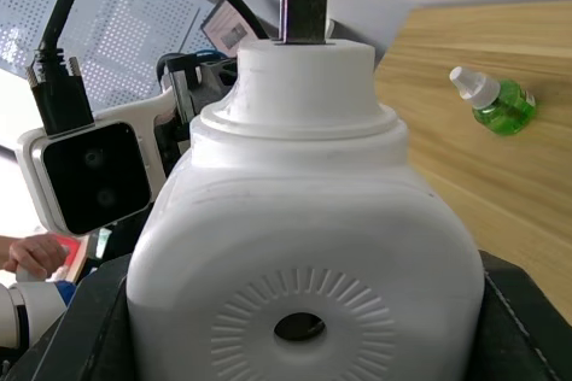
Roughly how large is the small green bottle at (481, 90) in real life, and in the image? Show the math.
Real size ≈ 8.2 cm
Edge pixels: (452, 70), (527, 123)
Size in the image = √((527 - 452)² + (123 - 70)²) = 92 px
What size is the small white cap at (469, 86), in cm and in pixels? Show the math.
Real size ≈ 4.4 cm
Edge pixels: (450, 76), (495, 99)
Size in the image = √((495 - 450)² + (99 - 76)²) = 51 px
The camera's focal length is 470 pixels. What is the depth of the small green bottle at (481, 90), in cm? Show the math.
Depth = focal length × real size / size in the image = 470 × 8.2 / 92 = 41.9 cm
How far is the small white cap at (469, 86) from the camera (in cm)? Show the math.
Depth = focal length × real size / size in the image = 470 × 4.4 / 51 = 40.5 cm
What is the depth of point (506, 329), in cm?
6.8
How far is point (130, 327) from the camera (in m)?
0.076
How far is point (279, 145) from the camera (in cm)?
7.0
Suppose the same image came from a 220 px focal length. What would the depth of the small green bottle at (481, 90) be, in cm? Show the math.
Depth = focal length × real size / size in the image = 220 × 8.2 / 92 = 19.6 cm
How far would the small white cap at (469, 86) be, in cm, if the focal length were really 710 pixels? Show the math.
Depth = focal length × real size / size in the image = 710 × 4.4 / 51 = 61.3 cm
